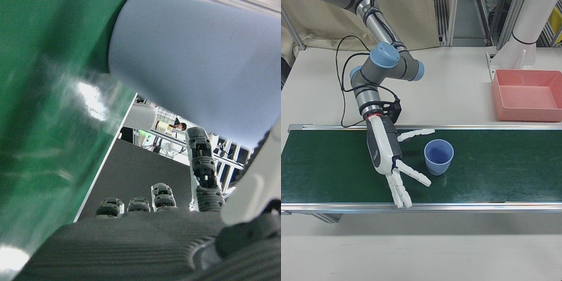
Query: what's the real distance the cup @ <210, 65> to pixel <100, 23>
No need to be exact.
Result: 50 mm
Query: Pixel <108, 188> and pixel <199, 227>: distance? No need to be exact.
Result: 501 mm
Query: How far apart, point to point, are pixel <64, 248> and pixel <156, 17>? No need to be exact.
Result: 101 mm
Query: Which is nearer to the camera, would you say: pixel <199, 227> or the cup @ <210, 65>?
Result: Pixel <199, 227>
Query: Work out how far pixel <100, 23> is from the camera's viewpoint. No need to be exact.
Result: 116 mm
Query: Determine whether pixel <71, 127> is located at a distance greater than 80 mm from the camera.
Result: Yep
Query: Pixel <108, 188> or pixel <6, 196>, which one's closer?
Result: Pixel <6, 196>
Query: Is pixel <64, 248> further back in the scene than pixel <156, 17>?
Result: Nope
